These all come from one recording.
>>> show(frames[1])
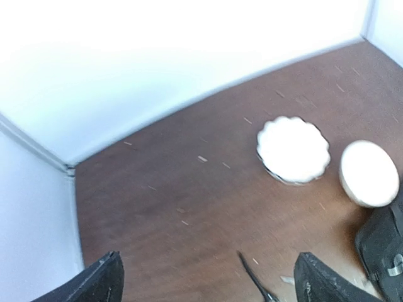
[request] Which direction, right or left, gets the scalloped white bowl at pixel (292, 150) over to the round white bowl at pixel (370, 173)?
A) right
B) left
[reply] A) right
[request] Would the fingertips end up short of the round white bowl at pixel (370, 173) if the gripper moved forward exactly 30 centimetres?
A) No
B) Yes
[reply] A) No
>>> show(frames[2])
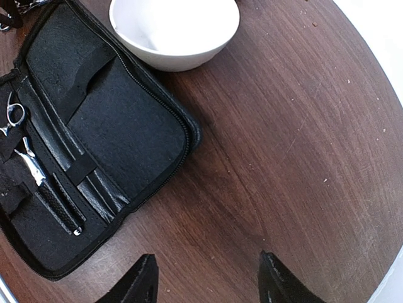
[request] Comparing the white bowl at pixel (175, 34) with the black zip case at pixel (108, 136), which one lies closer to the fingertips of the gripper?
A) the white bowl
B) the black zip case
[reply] B) the black zip case
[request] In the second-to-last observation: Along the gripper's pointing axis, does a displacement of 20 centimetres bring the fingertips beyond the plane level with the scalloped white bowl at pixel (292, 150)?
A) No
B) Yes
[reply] A) No
